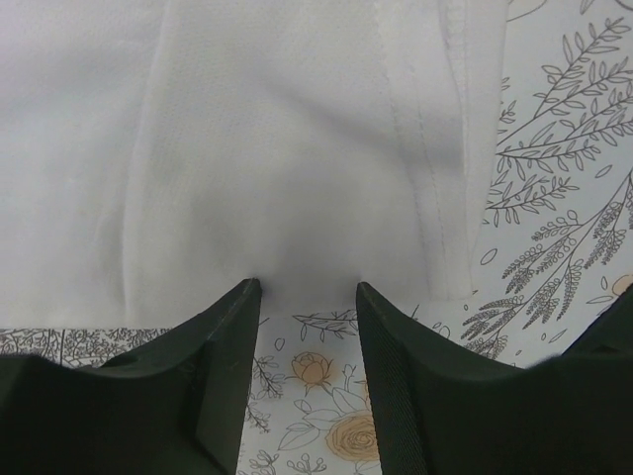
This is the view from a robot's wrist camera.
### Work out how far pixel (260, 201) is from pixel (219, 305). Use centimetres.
4.0

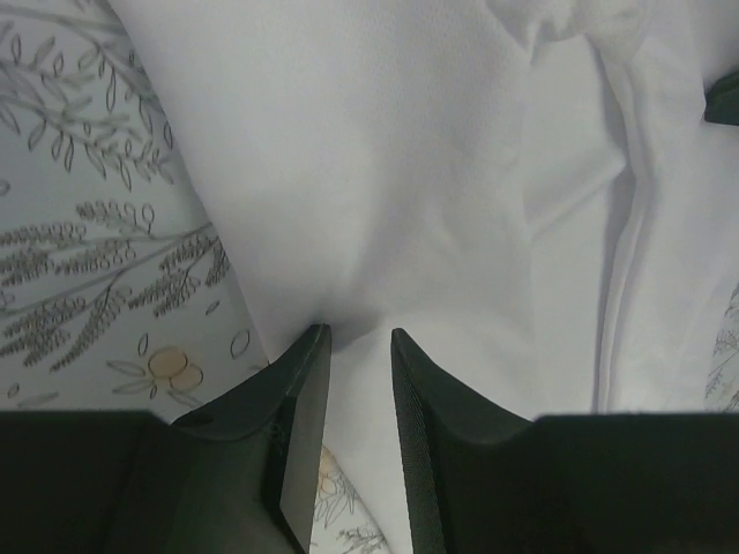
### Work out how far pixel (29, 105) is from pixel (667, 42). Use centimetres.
20.5

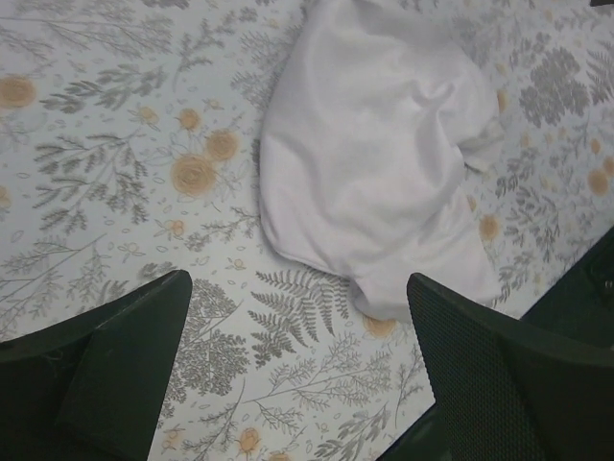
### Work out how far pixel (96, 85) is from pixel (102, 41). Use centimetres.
4.4

